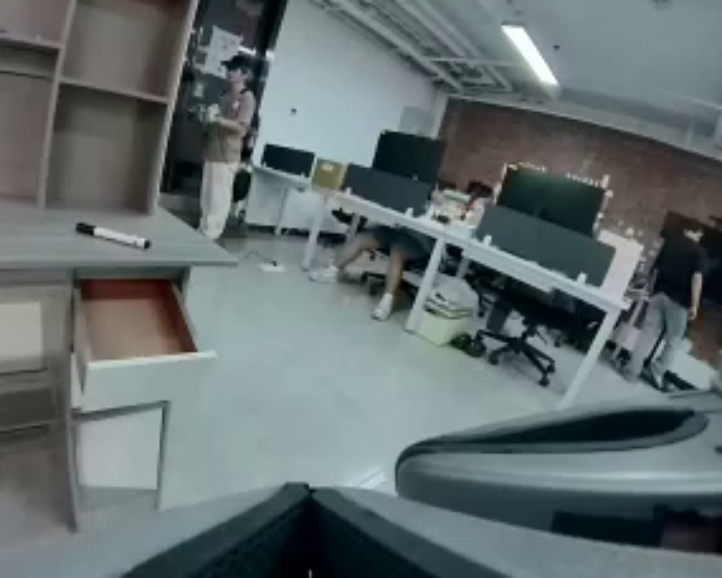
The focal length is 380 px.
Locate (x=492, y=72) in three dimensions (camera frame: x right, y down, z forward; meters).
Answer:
(1.868, -2.986, 4.875)

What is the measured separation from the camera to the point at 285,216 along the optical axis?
4.310 metres

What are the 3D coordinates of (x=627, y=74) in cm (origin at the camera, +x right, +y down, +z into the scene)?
(296.0, -233.7, 355.0)

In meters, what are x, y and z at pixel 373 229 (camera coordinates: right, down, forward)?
(0.112, -0.510, 3.256)

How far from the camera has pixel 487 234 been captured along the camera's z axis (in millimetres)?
2378

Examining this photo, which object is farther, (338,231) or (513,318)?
(338,231)

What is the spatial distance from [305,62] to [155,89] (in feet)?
12.961

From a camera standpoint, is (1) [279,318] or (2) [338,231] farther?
(2) [338,231]

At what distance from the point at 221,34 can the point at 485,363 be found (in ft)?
12.876

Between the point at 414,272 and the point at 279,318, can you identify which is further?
the point at 414,272

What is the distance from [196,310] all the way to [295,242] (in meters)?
2.364

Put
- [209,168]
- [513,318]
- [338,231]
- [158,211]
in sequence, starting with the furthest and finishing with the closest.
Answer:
[338,231] → [513,318] → [209,168] → [158,211]

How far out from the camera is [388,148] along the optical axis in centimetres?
298.1

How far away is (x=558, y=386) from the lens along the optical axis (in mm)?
2619

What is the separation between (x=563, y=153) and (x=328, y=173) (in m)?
3.688

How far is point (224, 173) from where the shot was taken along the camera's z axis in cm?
307.4

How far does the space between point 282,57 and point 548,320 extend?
3794 millimetres

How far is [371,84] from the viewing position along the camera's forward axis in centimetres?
488.8

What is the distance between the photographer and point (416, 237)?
3.146 m

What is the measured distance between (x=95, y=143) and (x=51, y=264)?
0.494m

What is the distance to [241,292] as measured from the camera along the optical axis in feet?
8.040

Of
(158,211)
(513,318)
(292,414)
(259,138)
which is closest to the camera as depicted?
(158,211)

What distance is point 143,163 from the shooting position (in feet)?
2.791
